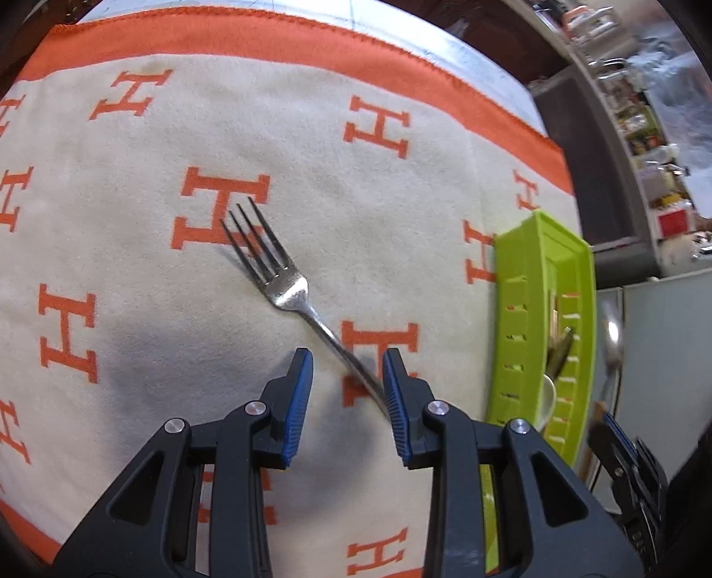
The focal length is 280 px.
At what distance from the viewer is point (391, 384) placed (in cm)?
10.0

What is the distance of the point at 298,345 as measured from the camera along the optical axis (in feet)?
0.418

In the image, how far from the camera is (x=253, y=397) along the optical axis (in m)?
0.116

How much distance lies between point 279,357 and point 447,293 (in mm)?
106

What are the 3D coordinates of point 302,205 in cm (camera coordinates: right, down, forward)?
(-2.7, -4.2, 13.6)

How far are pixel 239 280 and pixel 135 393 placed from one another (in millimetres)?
78

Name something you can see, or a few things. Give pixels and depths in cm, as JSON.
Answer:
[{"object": "steel fork", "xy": [284, 279], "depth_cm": 12.8}, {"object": "green tray", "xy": [523, 277], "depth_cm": 16.4}]

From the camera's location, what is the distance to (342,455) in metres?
0.129

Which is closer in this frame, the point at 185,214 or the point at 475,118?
the point at 185,214

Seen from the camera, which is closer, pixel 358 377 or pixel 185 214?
pixel 185 214

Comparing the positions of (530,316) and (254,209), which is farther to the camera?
(530,316)

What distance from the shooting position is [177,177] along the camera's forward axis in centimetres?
11.1

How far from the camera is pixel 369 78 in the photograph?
0.164m

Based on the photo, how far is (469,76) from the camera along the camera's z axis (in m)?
0.235

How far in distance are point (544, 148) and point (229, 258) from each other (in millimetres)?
379

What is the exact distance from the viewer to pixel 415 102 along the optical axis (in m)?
0.178

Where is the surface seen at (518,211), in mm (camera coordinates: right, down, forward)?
(148, -69, 214)

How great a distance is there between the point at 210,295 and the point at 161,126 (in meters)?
0.104
